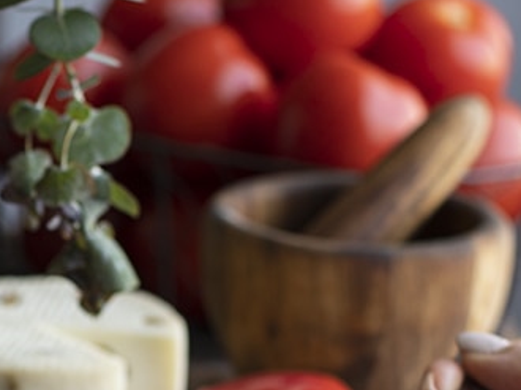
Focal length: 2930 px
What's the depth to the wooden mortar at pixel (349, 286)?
around 41.8 in
